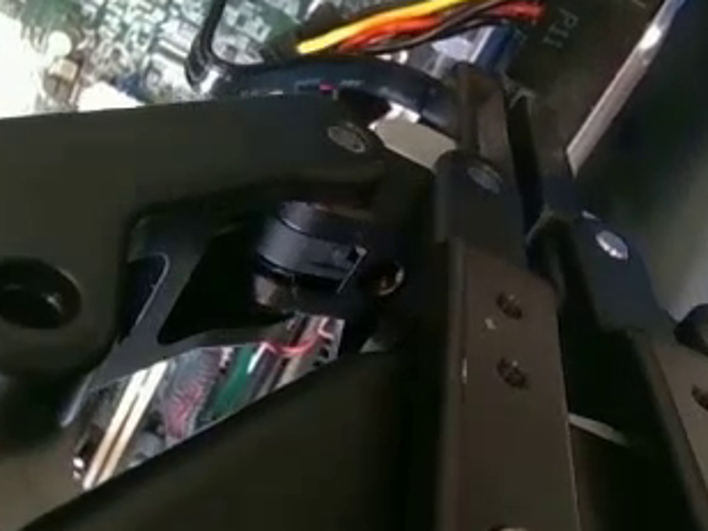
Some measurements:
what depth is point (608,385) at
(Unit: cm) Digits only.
9.6
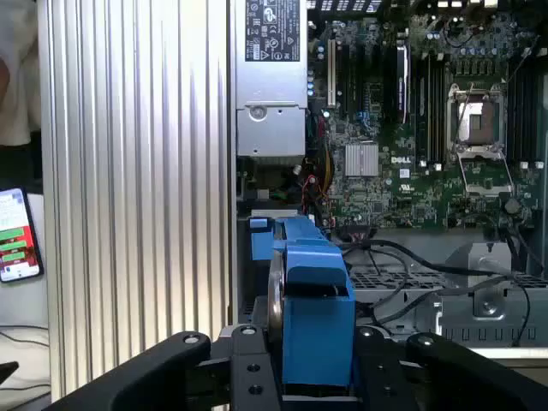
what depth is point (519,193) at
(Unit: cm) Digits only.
45.4
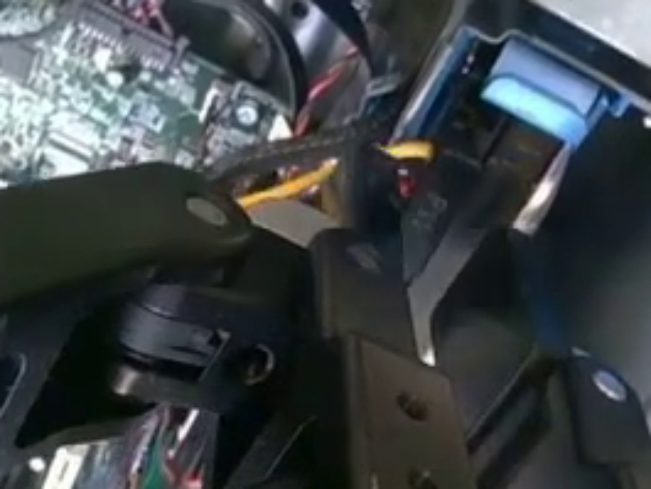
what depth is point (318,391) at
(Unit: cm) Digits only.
9.6
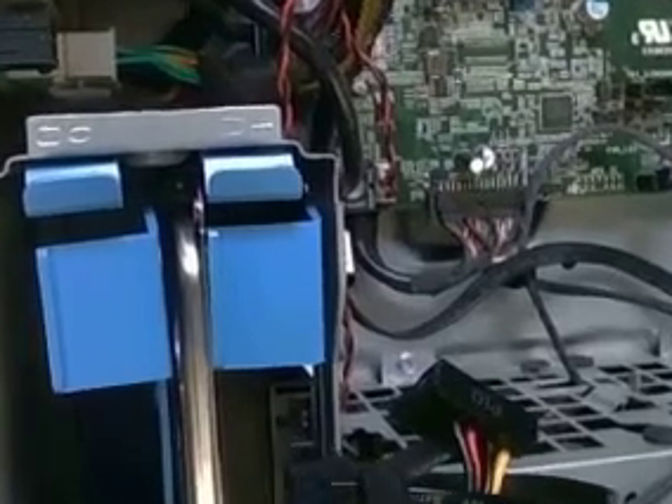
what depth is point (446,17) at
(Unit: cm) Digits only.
30.7
